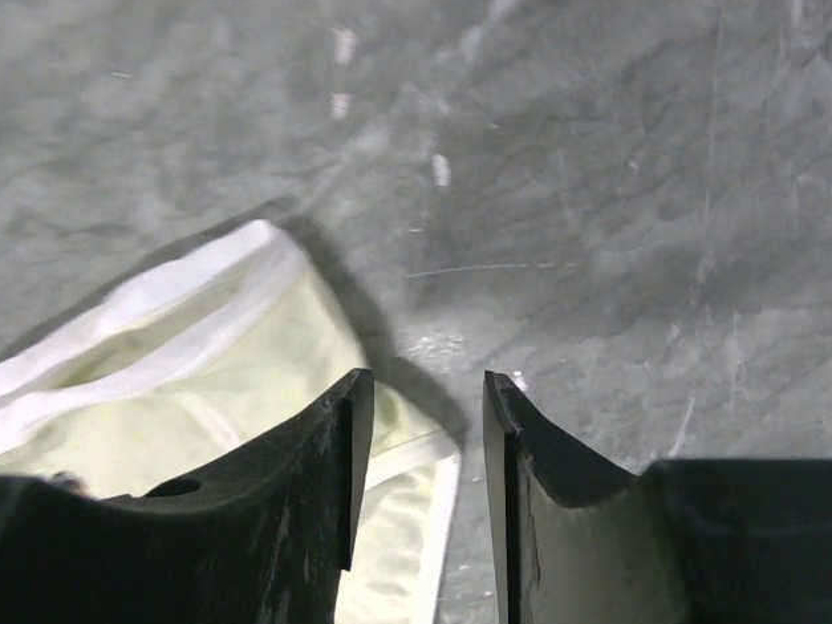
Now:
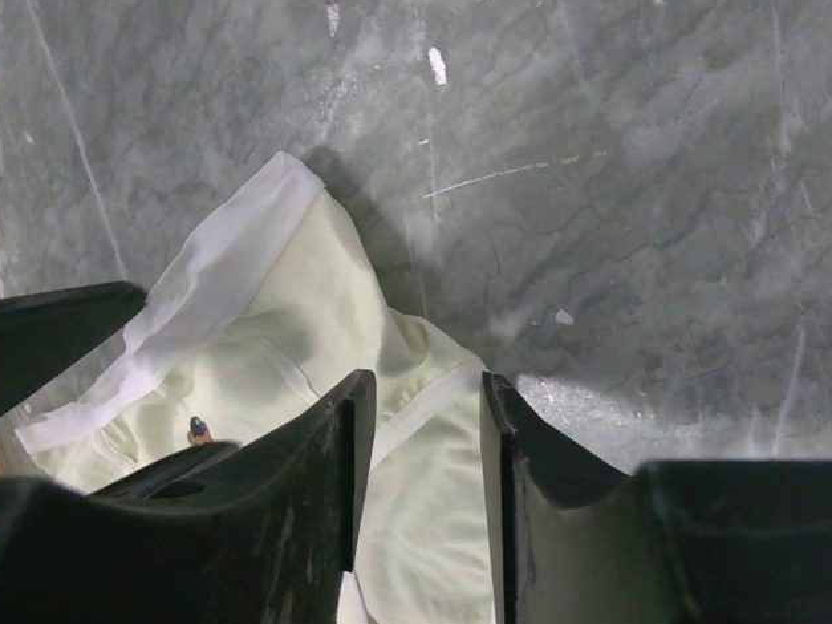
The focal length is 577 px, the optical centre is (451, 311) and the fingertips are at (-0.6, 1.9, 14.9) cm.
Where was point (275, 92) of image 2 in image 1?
[253, 156]
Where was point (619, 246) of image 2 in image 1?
[573, 333]
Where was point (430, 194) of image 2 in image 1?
[413, 275]
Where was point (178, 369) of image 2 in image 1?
[54, 421]
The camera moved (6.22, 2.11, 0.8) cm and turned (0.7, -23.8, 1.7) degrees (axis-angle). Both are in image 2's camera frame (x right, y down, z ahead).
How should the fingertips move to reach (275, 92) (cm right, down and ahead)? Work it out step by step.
Match in image 1: (253, 156)
Lens distortion: small
With the camera's turn undone = (253, 156) rotated by (-0.7, 23.8, -1.7) degrees = (496, 174)
Disparity in x = 496 - 275 = 221 px
Pixels from centre = 496 - 451 = 45 px
Depth = (focal length × move right - pixels from centre × move ahead) / disparity = (577 × 6.22 - 45 × 0.8) / 221 = (3588.94 - 36) / 221 = 3552.94 / 221 = 16.1 cm
Right of the camera = (x - centre x) × depth / focal length = (275 - 451) × 16.1 / 577 = -4.9 cm
Down from the camera = (y - centre y) × depth / focal length = (92 - 311) × 16.1 / 577 = -6.1 cm
From the fingertips = (right, down, depth) - fingertips = (-4.9, -6.1, 16.1) - (-0.6, 1.9, 14.9) = (-4.3, -8.0, 1.2) cm
If I closed now, would that point be between the fingertips? no
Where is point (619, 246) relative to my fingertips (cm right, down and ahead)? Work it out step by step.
Match in image 1: (573, 333)
Lens distortion: small
With the camera's turn undone = (573, 333) rotated by (-0.7, 23.8, -1.7) degrees = (867, 337)
Disparity in x = 867 - 619 = 248 px
Pixels from centre = 867 - 451 = 416 px
Depth = (focal length × move right - pixels from centre × move ahead) / disparity = (577 × 6.22 - 416 × 0.8) / 248 = (3588.94 - 332.8) / 248 = 3256.14 / 248 = 13.1 cm
Right of the camera = (x - centre x) × depth / focal length = (619 - 451) × 13.1 / 577 = 3.8 cm
Down from the camera = (y - centre y) × depth / focal length = (246 - 311) × 13.1 / 577 = -1.5 cm
From the fingertips = (right, down, depth) - fingertips = (3.8, -1.5, 13.1) - (-0.6, 1.9, 14.9) = (4.4, -3.4, -1.8) cm
If I closed now, would that point be between the fingertips? no
